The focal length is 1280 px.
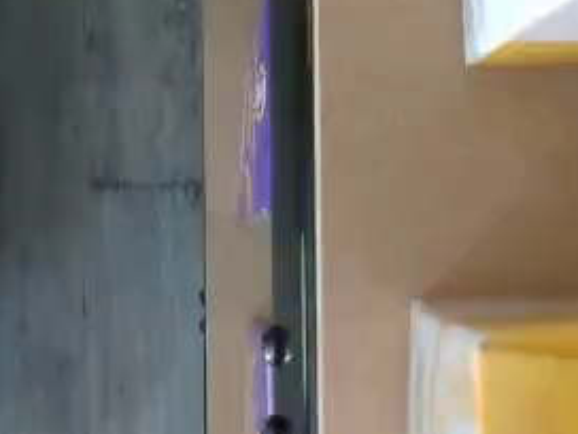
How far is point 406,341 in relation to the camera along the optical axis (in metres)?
0.246

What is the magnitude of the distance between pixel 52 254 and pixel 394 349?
2.432 ft

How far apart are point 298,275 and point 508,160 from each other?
59 millimetres

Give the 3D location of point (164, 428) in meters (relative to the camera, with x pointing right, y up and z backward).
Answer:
(-0.092, -0.156, -0.962)

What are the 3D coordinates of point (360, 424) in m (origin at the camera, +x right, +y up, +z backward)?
(0.014, -0.039, -0.245)

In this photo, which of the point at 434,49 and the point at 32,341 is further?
the point at 32,341

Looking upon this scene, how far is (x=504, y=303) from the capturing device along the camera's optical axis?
0.722 ft

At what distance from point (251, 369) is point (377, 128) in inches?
25.15

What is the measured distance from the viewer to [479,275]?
24.8 cm

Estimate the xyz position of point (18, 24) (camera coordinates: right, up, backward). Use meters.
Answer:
(-0.205, 0.145, -0.966)

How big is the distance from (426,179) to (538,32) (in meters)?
0.043

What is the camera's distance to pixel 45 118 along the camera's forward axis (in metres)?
0.965

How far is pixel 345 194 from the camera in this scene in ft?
0.810

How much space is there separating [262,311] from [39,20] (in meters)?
0.283

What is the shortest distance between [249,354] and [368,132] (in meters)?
0.652

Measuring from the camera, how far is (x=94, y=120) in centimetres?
96.8

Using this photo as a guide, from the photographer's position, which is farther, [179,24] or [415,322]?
[179,24]

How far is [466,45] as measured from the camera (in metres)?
0.249

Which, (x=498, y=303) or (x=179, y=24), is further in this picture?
(x=179, y=24)

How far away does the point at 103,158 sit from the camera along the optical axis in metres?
0.967

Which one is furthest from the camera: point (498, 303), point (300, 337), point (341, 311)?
point (300, 337)

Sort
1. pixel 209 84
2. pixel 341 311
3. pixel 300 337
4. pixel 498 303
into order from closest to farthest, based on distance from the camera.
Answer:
pixel 498 303 < pixel 341 311 < pixel 300 337 < pixel 209 84

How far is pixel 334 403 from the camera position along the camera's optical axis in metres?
0.245
